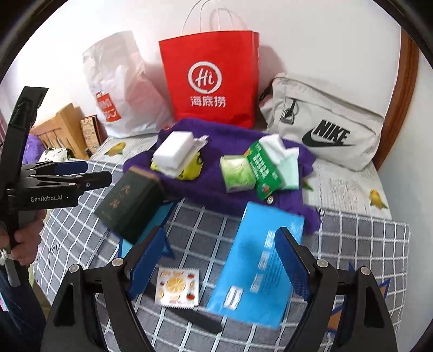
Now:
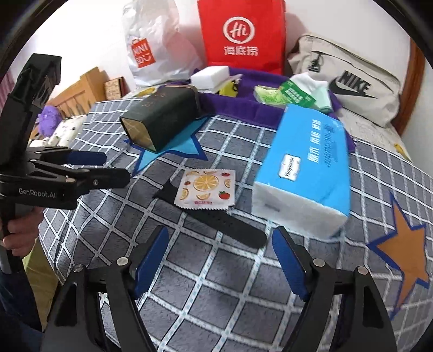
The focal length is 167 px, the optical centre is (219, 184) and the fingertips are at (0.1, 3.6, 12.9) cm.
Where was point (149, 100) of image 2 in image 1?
[115, 195]
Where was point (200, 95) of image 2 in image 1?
[164, 181]
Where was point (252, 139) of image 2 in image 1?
[214, 233]
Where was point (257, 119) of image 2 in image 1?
[219, 208]
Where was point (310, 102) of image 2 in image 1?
[275, 181]
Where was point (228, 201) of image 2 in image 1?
[193, 302]
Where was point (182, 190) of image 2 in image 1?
[159, 290]
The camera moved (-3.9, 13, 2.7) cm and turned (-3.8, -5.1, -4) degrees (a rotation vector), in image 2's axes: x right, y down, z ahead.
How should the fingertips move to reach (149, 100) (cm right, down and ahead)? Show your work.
In image 1: (115, 195)
Lens distortion: too large to triangulate
Estimated depth ≈ 23.4 cm
Right of the camera ≈ -11.7 cm
Down from the camera ≈ -14.0 cm
Offset = (right, down, depth) - fingertips = (-11.7, -14.0, 23.4) - (0.1, 3.6, 12.9) = (-11.8, -17.6, 10.5) cm
Between the fingers? no
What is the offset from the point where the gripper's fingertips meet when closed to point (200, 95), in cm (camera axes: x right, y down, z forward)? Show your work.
In image 1: (164, 181)
Lens distortion: too large to triangulate
Estimated depth ≈ 27.0 cm
Right of the camera ≈ -3.5 cm
Down from the camera ≈ -16.1 cm
Offset = (right, down, depth) - fingertips = (-3.5, -16.1, 27.0) - (0.1, 3.6, 12.9) = (-3.6, -19.7, 14.1) cm
Between the fingers? no
